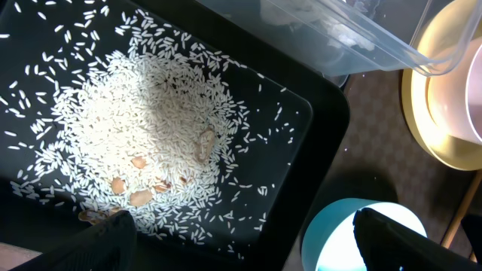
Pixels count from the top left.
The light blue bowl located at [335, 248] lies to the gripper's right.
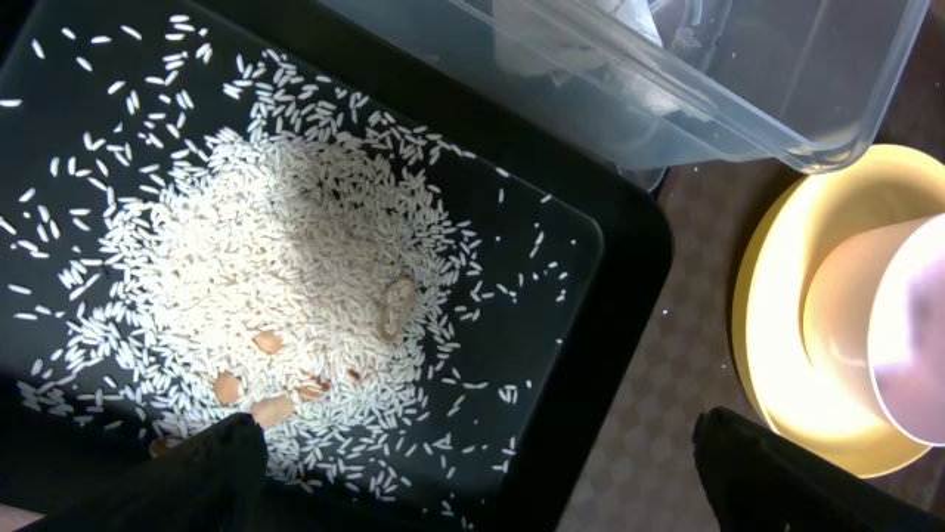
The black tray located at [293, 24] lies to the gripper's left.
